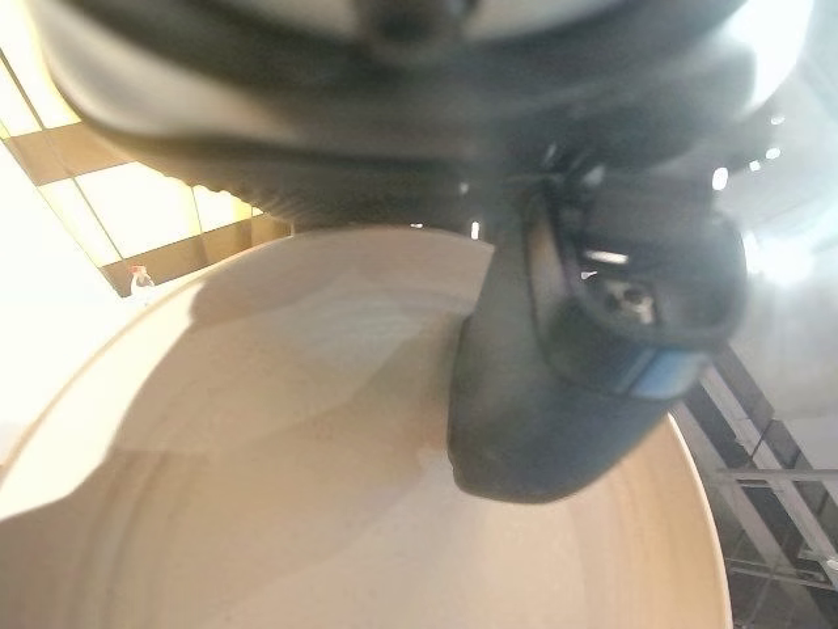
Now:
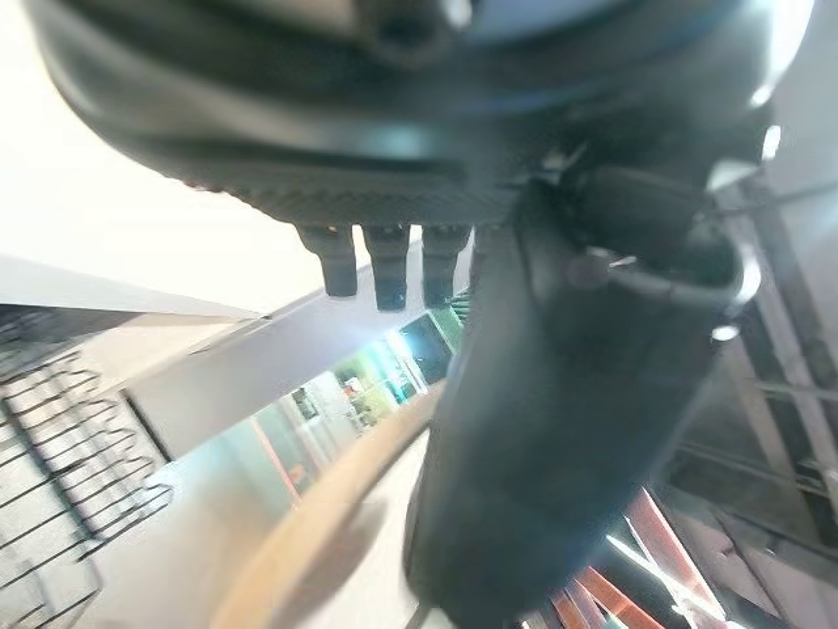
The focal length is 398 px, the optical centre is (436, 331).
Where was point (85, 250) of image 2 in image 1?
out of view
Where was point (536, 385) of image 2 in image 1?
moved
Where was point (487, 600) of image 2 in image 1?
out of view
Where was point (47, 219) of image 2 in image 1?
out of view
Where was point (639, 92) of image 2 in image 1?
on the gripper
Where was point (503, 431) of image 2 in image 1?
moved
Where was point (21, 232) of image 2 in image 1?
out of view
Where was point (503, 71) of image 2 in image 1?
on the gripper
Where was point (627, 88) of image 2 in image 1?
on the gripper
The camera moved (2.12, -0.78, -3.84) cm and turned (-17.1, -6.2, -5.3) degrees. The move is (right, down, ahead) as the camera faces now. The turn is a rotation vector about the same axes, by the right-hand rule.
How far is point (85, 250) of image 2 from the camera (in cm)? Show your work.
Match in image 1: out of view, so can't triangulate
Estimated depth ≈ 20.8 cm
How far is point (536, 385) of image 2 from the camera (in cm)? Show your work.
Match in image 1: it moved, so can't triangulate
Estimated depth ≈ 6.0 cm
